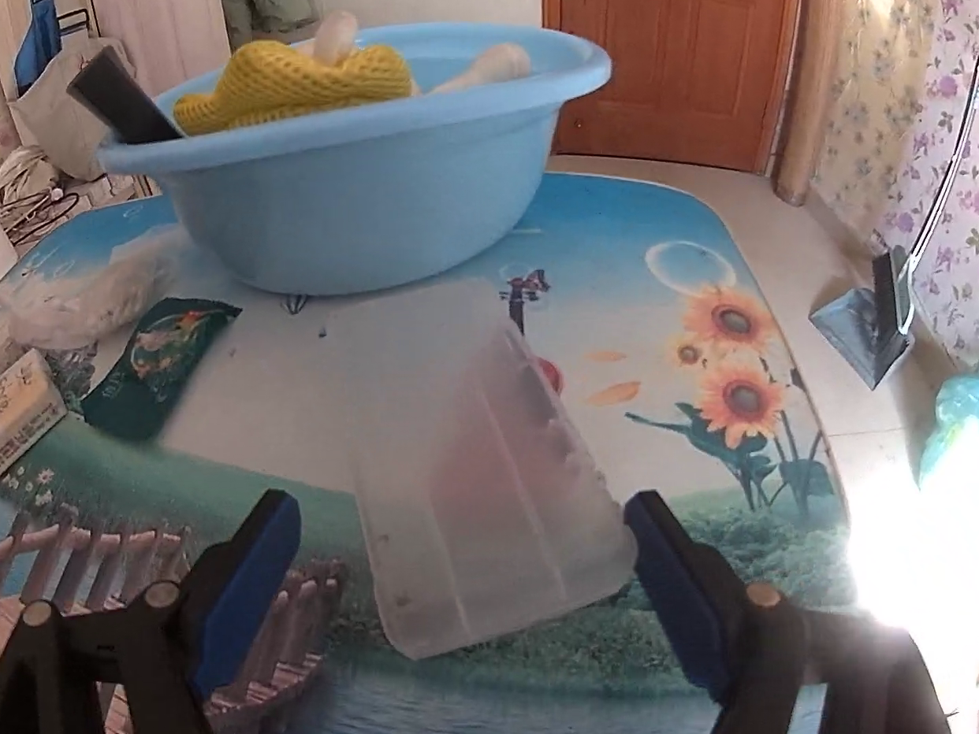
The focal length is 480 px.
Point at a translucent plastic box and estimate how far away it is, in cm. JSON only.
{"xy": [491, 520], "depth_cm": 13.7}
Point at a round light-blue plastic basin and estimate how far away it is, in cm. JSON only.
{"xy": [373, 196], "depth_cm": 16.0}
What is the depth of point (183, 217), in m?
0.182
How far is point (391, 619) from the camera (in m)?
0.117
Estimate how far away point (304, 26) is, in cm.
113.7
